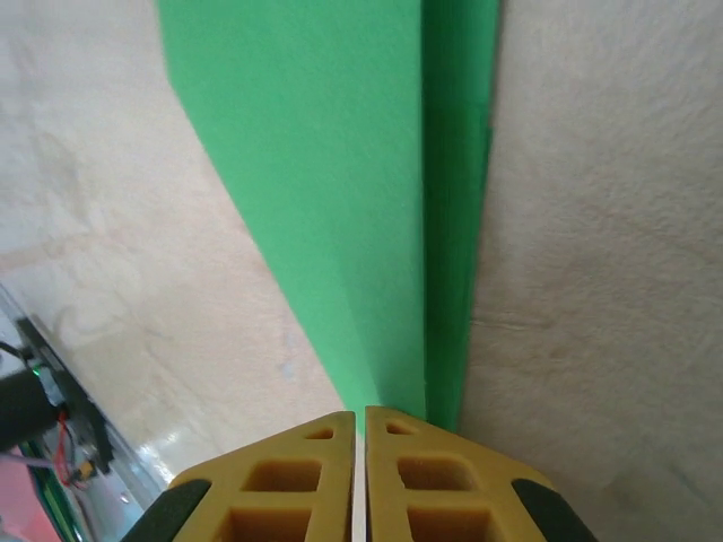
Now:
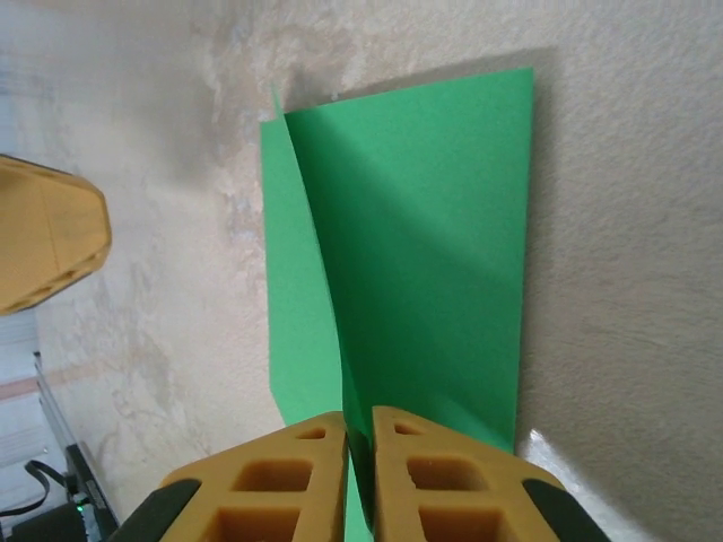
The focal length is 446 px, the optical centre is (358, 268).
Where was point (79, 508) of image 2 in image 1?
[36, 372]
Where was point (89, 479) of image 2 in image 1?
[43, 346]
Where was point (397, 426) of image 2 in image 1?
on the gripper
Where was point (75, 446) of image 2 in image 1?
[26, 320]
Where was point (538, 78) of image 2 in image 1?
out of view
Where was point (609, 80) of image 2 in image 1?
out of view
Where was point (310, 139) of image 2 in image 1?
out of view
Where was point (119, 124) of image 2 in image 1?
out of view
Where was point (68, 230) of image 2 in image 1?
out of view
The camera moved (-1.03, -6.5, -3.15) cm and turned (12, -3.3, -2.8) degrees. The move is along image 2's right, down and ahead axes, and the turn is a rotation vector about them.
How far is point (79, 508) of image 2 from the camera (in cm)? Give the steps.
In image 1: (36, 372)
Lens distortion: small
Without the rotation = (36, 372) rotated by (-12, 3.3, 2.8) degrees = (46, 454)
Shift in y = 454 - 508 = -54 px
Pixels from centre = 454 - 268 = 186 px
Depth = (focal length * move down - pixels from centre * move ahead) / shift = (446 * (-6.5) - 186 * (-3.15)) / (-54) = (-2899 - (-585.9)) / (-54) = -2313.1 / (-54) = 42.8 cm
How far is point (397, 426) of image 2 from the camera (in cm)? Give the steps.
In image 1: it moves with the camera, so can't triangulate
Estimated depth ≈ 8.3 cm
